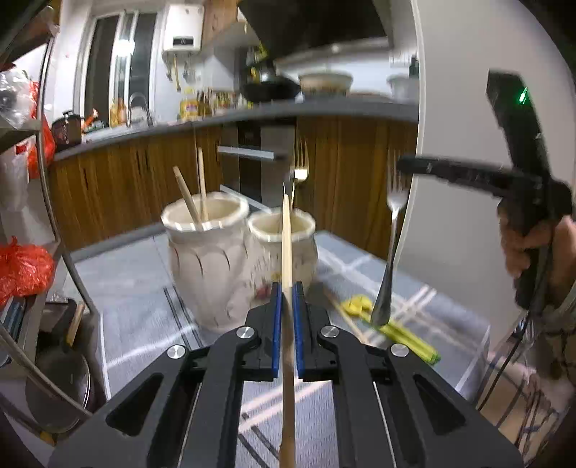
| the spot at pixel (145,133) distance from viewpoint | 112.9 cm |
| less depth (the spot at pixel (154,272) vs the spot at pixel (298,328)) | the spot at pixel (298,328) |
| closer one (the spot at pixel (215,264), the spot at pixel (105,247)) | the spot at pixel (215,264) |
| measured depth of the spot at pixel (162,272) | 109.8 cm |
